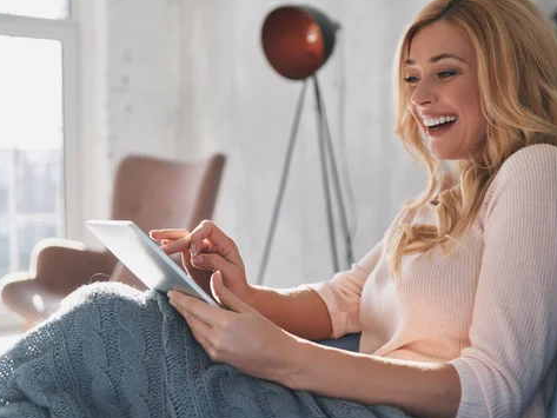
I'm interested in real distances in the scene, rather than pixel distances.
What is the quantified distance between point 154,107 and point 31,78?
64cm

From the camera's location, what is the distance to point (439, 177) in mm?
1591

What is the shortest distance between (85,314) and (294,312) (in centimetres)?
60

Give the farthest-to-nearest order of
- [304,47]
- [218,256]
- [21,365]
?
[304,47] > [218,256] > [21,365]

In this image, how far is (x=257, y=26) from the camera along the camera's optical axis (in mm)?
3724

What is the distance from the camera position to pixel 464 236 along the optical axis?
4.30 ft

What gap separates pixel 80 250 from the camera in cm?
285

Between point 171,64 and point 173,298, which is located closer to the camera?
point 173,298

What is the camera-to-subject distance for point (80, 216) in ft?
13.2

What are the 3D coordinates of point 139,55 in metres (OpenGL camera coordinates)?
(-0.72, 0.80, -3.93)

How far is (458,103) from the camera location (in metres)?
1.43

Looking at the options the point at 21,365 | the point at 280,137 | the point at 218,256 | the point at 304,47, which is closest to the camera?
the point at 21,365

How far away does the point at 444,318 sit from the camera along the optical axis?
4.17 ft

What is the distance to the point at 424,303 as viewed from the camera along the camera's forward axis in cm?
129

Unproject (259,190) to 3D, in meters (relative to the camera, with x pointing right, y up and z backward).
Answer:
(-0.09, 0.09, -3.74)

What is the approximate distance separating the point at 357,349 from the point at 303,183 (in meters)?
1.95

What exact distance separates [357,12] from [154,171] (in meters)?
1.09

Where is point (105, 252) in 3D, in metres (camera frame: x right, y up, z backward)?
(-0.68, -0.17, -2.96)

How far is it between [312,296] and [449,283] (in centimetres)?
41

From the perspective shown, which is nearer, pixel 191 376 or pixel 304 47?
pixel 191 376

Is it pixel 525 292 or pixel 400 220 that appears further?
pixel 400 220

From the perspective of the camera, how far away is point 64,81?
395cm

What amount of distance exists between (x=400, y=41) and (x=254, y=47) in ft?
7.41
